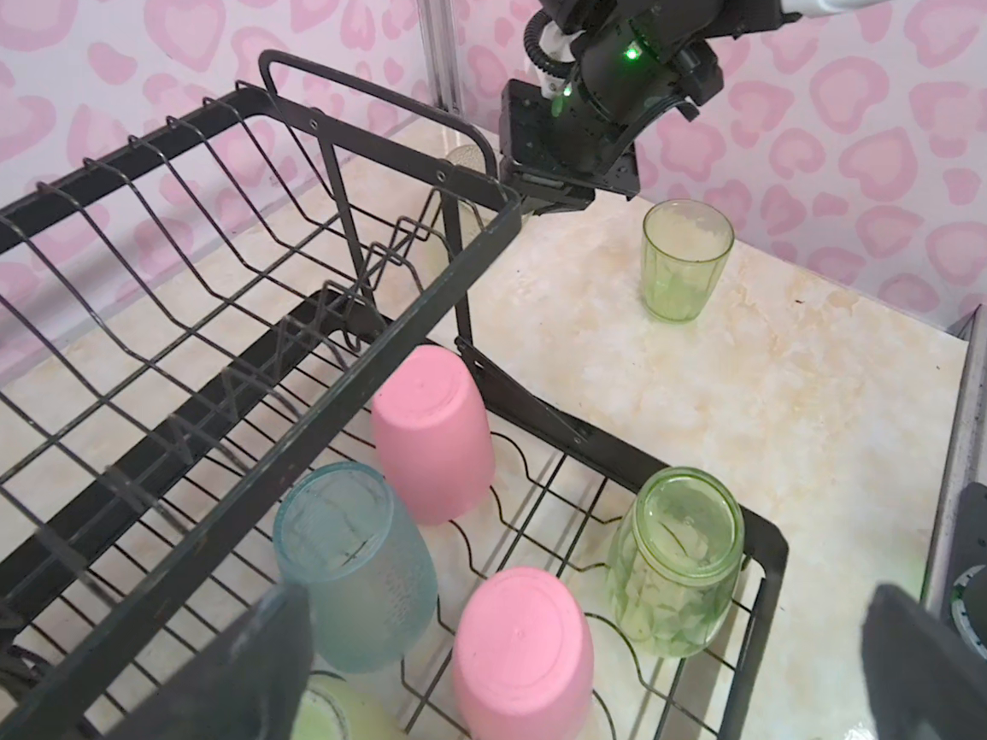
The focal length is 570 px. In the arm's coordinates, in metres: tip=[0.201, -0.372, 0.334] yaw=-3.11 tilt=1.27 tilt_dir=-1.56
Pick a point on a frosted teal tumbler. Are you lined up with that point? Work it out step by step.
Frosted teal tumbler: pixel (348, 540)
Where the gripper would land if lowered straight down: below the image
Error right in the image ~ -0.103 m
Error up in the image ~ 0.093 m
Image right, in the arm's axes = (cos(yaw), sin(yaw)) = (cos(-3.11), sin(-3.11)) = (-1.000, -0.032)
Image up, in the arm's axes = (-sin(yaw), cos(yaw)) = (0.032, -1.000)
Move = error right * image right + error up * image up = -0.103 * (-1.000, -0.032) + 0.093 * (0.032, -1.000) = (0.106, -0.090) m
Goal = tip + move = (0.201, -0.372) + (0.106, -0.090) = (0.307, -0.462) m
Distance to move = sqrt(0.106**2 + (-0.090)**2) = 0.139 m
Lined up (within 0.02 m)? 0.139 >= 0.02, so no
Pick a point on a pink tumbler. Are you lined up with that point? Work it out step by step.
Pink tumbler: pixel (433, 444)
Where the gripper would land if lowered straight down: below the image
Error right in the image ~ -0.075 m
Error up in the image ~ 0.159 m
Image right, in the arm's axes = (cos(yaw), sin(yaw)) = (cos(-3.11), sin(-3.11)) = (-1.000, -0.032)
Image up, in the arm's axes = (-sin(yaw), cos(yaw)) = (0.032, -1.000)
Move = error right * image right + error up * image up = -0.075 * (-1.000, -0.032) + 0.159 * (0.032, -1.000) = (0.080, -0.157) m
Goal = tip + move = (0.201, -0.372) + (0.080, -0.157) = (0.281, -0.529) m
Distance to move = sqrt(0.080**2 + (-0.157)**2) = 0.176 m
Lined up (within 0.02 m)? 0.176 >= 0.02, so no
